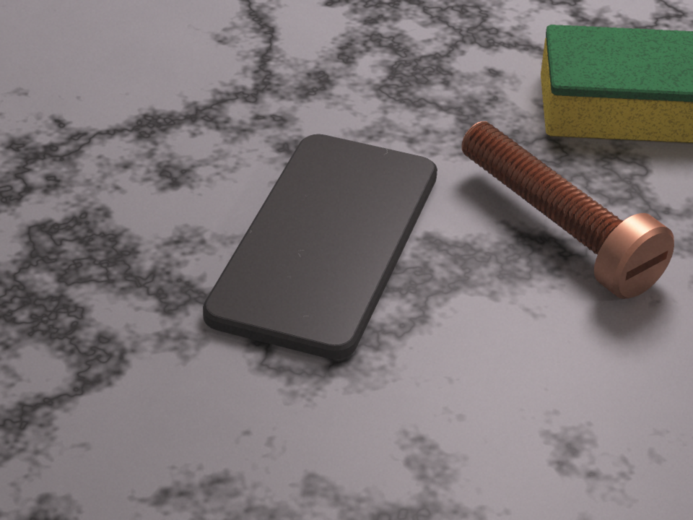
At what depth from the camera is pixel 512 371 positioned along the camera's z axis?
0.72 meters

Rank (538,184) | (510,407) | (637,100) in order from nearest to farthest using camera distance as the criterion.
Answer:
(510,407), (538,184), (637,100)

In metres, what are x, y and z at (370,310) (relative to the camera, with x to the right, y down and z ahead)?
(0.011, 0.022, 0.735)

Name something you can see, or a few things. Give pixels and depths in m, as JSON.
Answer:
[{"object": "phone", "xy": [322, 247], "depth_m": 0.764}]

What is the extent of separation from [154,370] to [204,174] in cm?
13.7

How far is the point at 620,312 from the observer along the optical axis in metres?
0.75

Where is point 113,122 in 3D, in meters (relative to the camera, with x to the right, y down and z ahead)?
(-0.118, -0.069, 0.846)

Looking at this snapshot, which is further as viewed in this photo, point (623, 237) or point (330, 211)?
point (330, 211)

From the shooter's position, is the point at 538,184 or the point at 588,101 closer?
the point at 538,184

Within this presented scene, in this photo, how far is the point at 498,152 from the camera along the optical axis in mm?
794

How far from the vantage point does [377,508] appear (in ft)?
2.16

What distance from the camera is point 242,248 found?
2.500ft

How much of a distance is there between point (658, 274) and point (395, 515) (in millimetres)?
184

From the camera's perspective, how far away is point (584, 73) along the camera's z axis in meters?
0.84

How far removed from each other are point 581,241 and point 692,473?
132 millimetres

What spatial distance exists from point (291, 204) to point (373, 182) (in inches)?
1.69

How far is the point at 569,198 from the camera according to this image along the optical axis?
76.7 centimetres

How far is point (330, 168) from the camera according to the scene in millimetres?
809
